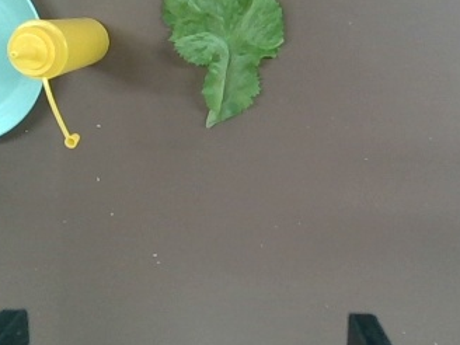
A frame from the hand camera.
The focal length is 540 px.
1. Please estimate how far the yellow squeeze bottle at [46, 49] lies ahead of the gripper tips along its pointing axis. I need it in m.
0.264 m
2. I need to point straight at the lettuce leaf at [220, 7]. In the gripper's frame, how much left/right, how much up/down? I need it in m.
right: 0.006 m and up: 0.136 m
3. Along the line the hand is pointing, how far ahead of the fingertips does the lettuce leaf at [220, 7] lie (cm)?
39.7 cm
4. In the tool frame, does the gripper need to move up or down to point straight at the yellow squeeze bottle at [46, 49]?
up
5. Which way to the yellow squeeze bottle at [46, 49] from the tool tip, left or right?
left
